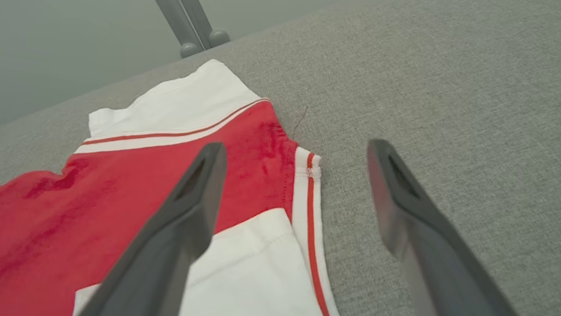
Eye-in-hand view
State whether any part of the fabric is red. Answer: Yes, part is red.
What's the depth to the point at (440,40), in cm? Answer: 28.1 cm
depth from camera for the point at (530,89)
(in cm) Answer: 22.5 cm
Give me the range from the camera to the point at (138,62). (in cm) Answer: 70.7 cm
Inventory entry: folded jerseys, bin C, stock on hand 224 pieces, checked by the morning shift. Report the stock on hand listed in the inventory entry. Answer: The stock on hand is 224 pieces.
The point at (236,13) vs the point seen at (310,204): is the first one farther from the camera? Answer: Yes
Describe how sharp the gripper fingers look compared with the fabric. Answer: Fingers blurry, fabric sharper
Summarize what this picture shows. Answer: A red and white piece of fabric with striped trim lies on a grey textured surface, with two dark gripper fingers in the foreground.
